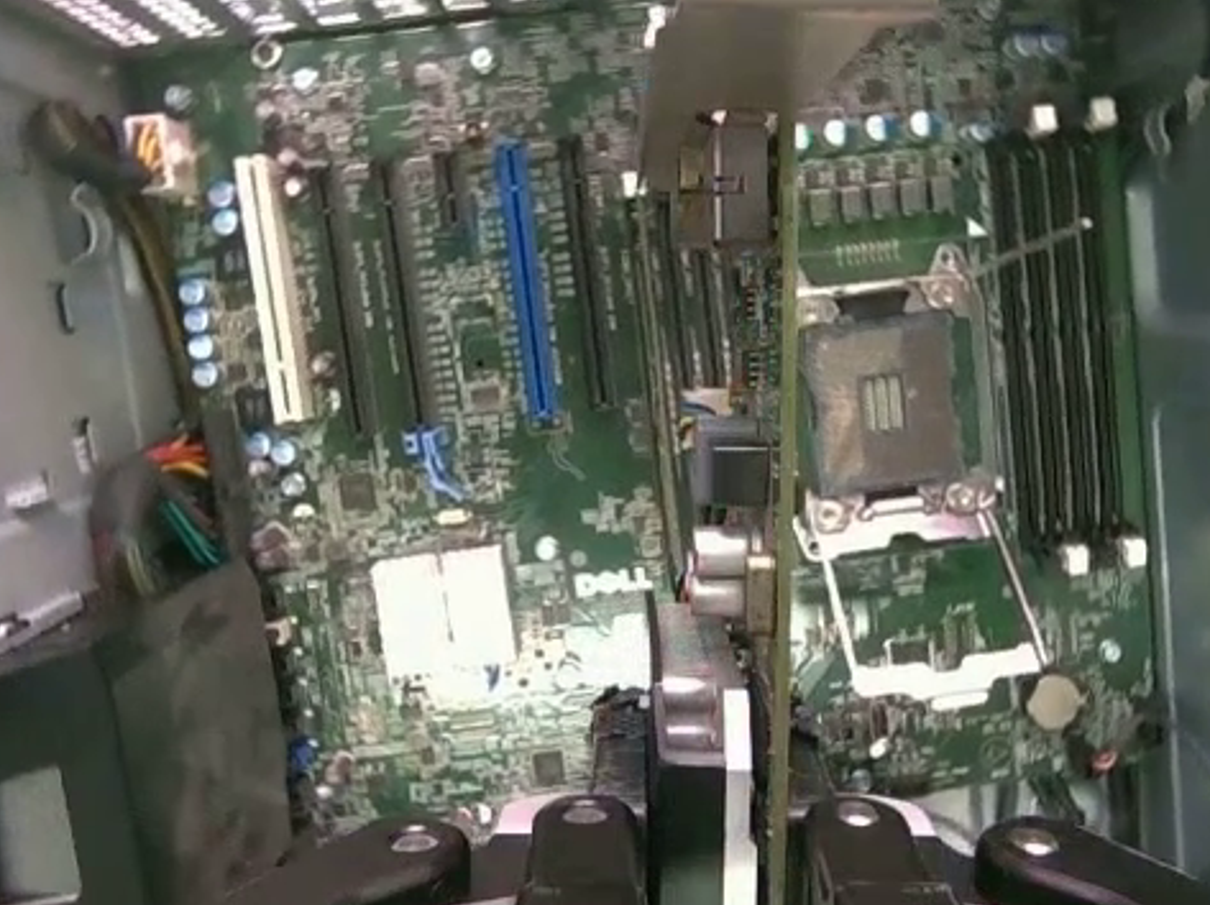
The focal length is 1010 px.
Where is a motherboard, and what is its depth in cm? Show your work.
Position in the image: (469, 351)
Edge pixels: (246, 470), (1129, 309)
Apparent span = sqrt((1129 - 246)^2 + (470 - 309)^2) = 898 px
Real span: about 30.4 cm
Depth = focal length * real span / apparent span = 1010 * 30.4 / 898 = 34.2 cm
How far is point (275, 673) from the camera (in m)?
0.347
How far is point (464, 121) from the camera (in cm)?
33.2
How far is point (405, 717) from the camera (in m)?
0.350
